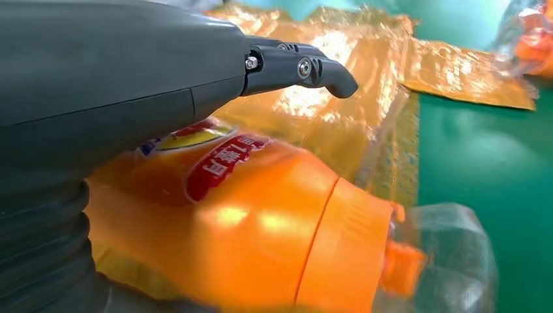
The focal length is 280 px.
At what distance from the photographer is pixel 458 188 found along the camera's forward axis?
202 millimetres

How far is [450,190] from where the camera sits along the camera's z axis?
20.1cm

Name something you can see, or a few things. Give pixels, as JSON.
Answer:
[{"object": "bottle", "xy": [248, 228]}]
